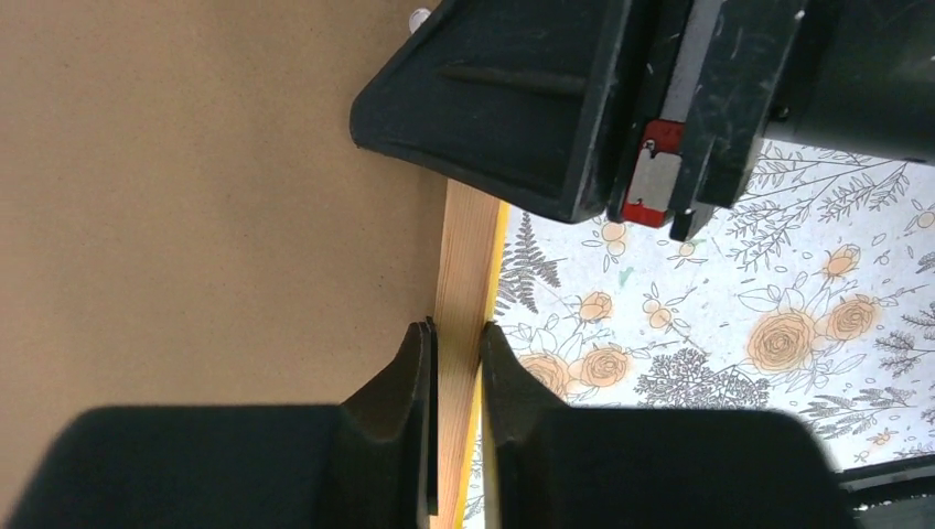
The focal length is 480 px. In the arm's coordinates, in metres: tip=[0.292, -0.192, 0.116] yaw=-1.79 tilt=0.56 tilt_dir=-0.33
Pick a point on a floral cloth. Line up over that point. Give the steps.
Floral cloth: at (771, 314)
Spot straight below the gripper: (462, 329)
Offset right in the image ≈ 0.183 m
Offset up in the image ≈ -0.045 m, ignoring height (the point only appears above the landing spot because of the viewpoint)
Image right, in the arm's axes = (cos(yaw), sin(yaw)) = (cos(-1.79), sin(-1.79)) = (-0.217, -0.976)
Image up, in the arm's axes = (-sin(yaw), cos(yaw)) = (0.976, -0.217)
Move = offset right × image right + offset up × image up = 0.183 × (-0.217, -0.976) + (-0.045) × (0.976, -0.217) = (-0.084, -0.169) m
Goal = tip + move = (0.292, -0.192) + (-0.084, -0.169) = (0.208, -0.361) m
Distance to move = √((-0.084)² + (-0.169)²) = 0.189 m
Lined up already (within 0.02 m)? 0.189 ≥ 0.02, so no
